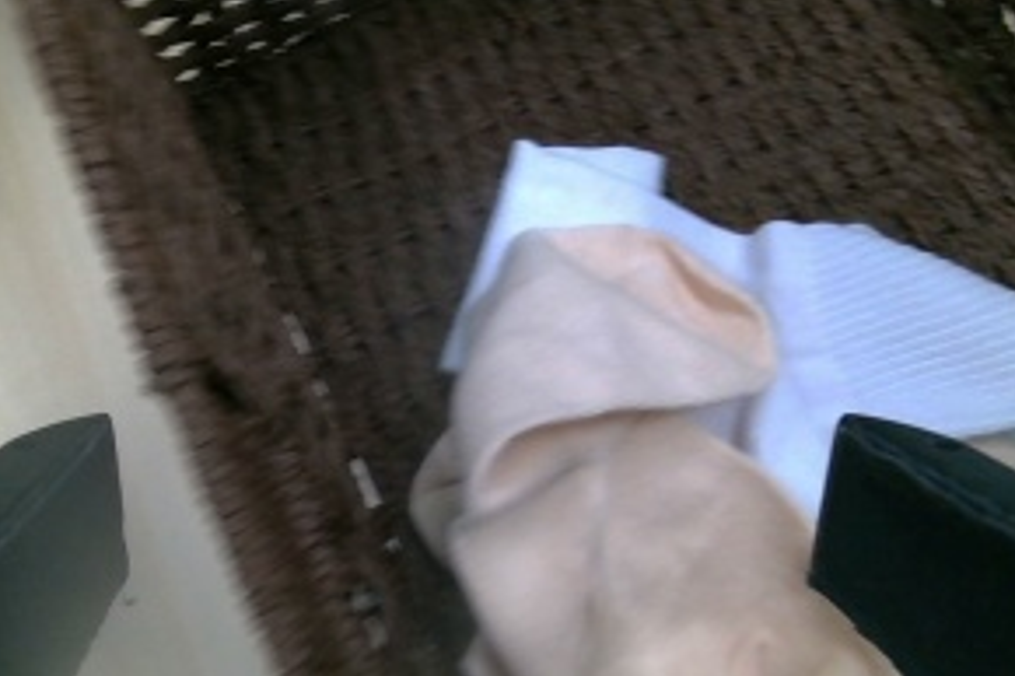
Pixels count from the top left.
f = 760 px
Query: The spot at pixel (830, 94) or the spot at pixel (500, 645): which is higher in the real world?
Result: the spot at pixel (500, 645)
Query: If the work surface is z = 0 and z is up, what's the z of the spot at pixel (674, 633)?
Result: 1.1 inches
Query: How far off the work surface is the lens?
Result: 9.0 inches
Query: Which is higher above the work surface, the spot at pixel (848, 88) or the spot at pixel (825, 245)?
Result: the spot at pixel (825, 245)
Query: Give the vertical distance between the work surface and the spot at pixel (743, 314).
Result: 1.1 inches
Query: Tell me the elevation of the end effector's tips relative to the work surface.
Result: 4.7 inches
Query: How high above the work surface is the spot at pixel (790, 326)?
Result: 0.8 inches
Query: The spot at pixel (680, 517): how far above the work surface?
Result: 1.5 inches
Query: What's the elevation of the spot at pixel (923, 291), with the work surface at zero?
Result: 1.2 inches
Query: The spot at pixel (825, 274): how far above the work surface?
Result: 0.9 inches
